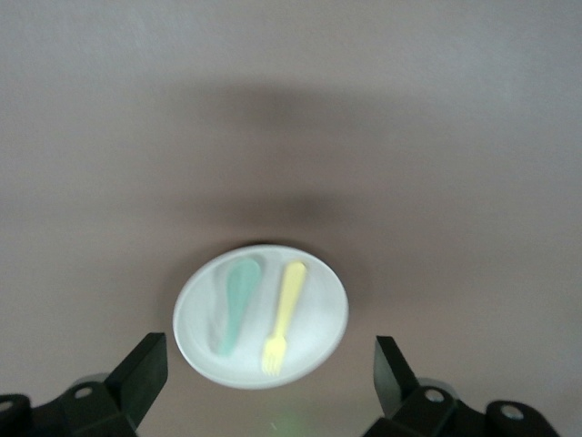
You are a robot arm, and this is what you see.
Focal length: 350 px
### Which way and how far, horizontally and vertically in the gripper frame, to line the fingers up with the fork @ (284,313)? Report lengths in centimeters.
0.2 to the left; 7.0 down

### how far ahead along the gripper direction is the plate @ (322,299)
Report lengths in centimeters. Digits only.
26.2

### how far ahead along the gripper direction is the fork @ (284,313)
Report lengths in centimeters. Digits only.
25.5

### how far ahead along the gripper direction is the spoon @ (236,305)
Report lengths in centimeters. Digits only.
23.7

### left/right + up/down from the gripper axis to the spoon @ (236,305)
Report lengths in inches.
2.2 to the left; 2.1 down

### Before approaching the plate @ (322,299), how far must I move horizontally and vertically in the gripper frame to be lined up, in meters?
0.045 to the right; 0.056 down

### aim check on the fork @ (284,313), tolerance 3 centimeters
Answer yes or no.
no

